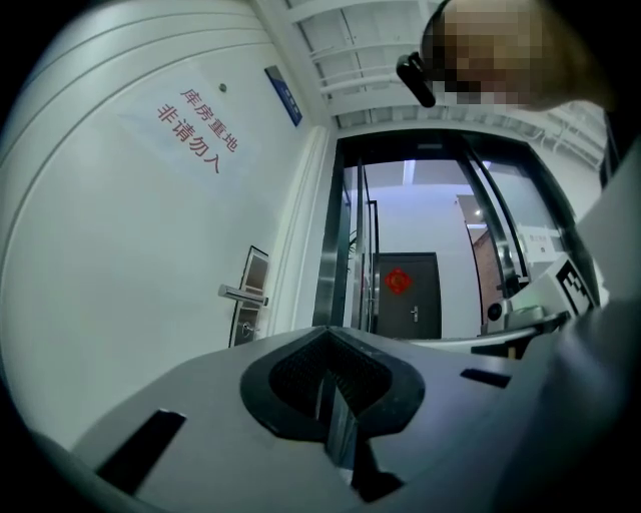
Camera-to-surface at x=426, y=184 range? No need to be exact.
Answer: 337 centimetres
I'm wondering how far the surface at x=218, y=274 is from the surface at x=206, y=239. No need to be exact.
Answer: 7 centimetres
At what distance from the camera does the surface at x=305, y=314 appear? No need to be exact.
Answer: 55 centimetres
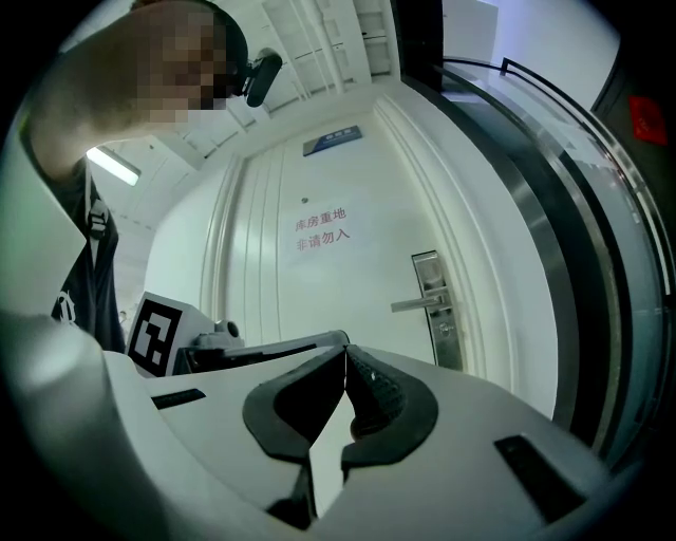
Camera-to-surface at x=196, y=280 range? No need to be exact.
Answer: 57 centimetres
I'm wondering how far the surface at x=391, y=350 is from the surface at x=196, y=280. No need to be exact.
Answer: 80 centimetres
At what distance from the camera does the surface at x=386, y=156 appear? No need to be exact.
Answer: 50 centimetres
